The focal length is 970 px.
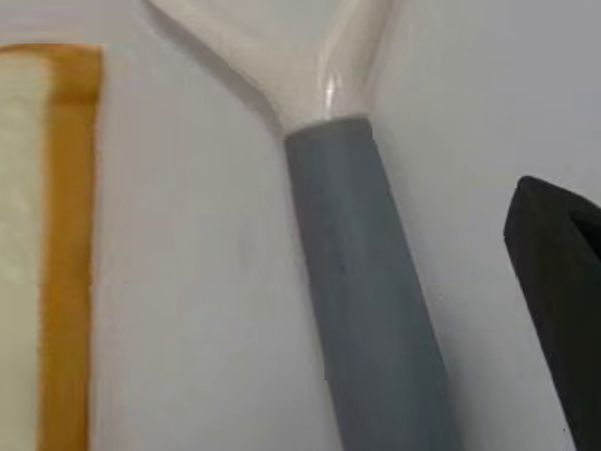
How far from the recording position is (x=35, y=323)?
0.224 meters

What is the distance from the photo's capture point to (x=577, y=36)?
193mm

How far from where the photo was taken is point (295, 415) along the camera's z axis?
0.224 meters

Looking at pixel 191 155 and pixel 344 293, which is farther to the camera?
pixel 191 155

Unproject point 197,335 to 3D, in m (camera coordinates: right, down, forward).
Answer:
(-0.025, 0.027, 0.231)

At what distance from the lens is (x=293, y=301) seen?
221 mm

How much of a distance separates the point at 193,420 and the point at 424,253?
2.79 inches

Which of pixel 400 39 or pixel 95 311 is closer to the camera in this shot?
pixel 400 39

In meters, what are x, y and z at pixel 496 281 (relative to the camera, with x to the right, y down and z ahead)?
(0.038, 0.012, 0.204)

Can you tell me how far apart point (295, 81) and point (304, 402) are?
0.072 meters

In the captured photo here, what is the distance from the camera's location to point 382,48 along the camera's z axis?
8.16 inches

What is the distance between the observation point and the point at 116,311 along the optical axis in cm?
23.9

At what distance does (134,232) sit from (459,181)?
3.10 inches

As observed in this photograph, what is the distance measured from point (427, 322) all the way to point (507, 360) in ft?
0.063

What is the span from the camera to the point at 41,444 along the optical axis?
8.96 inches

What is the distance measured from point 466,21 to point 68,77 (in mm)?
88

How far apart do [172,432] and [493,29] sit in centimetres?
11.9

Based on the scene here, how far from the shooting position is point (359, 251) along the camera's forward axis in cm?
19.5

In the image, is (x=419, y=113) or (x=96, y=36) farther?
(x=96, y=36)

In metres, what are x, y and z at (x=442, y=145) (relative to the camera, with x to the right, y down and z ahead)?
(0.028, -0.016, 0.205)

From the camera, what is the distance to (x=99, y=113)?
0.235 metres
